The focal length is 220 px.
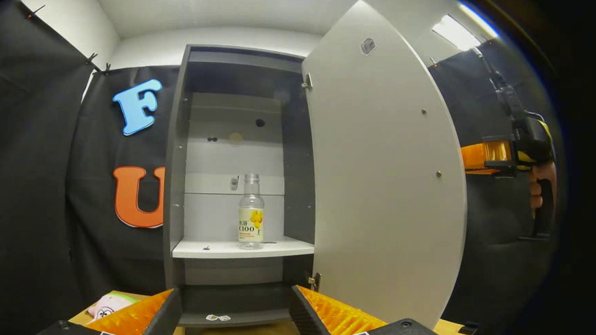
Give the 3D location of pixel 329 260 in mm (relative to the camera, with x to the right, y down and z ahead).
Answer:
(81, 230, 450)

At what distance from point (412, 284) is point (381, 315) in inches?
3.67

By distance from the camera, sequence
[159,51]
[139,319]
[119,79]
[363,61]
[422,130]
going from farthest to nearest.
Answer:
[159,51] > [119,79] > [363,61] > [422,130] > [139,319]

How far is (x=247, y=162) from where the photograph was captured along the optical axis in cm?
76.2

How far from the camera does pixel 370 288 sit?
0.317m

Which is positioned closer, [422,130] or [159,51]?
[422,130]

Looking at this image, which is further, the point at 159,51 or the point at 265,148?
the point at 159,51

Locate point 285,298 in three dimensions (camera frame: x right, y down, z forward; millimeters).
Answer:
(-13, 398, 495)

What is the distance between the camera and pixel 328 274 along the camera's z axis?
1.431 feet

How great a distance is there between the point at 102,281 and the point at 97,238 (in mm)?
254

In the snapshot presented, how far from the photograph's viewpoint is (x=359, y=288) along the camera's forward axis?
1.120 feet

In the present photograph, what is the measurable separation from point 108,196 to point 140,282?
46.3cm

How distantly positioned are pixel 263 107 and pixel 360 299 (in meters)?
0.783

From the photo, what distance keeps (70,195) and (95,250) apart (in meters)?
0.318

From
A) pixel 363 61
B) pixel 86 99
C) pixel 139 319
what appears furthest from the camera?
pixel 86 99

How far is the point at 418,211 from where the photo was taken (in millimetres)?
273

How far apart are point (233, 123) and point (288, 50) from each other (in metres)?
1.430

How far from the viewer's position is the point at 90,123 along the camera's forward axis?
2.215 feet

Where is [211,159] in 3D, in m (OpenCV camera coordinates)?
(-0.294, -0.034, 0.712)

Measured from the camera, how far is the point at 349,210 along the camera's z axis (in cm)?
42.2

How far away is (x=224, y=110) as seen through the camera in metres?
0.766

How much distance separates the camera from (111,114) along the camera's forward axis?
0.768 m
